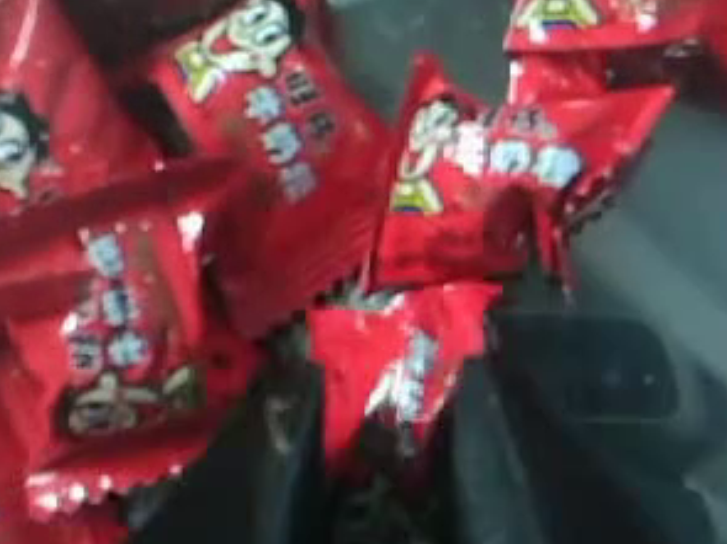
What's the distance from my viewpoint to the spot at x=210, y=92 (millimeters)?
Around 135 millimeters.
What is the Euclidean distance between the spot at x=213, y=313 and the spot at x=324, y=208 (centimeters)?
Around 1.7 centimeters.
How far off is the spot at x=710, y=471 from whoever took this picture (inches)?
Around 5.5 inches.
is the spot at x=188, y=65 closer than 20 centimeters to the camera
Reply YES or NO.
YES.
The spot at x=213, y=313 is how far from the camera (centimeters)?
Around 13.6 centimeters.
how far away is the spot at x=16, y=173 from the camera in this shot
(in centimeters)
Around 13.4 centimeters.
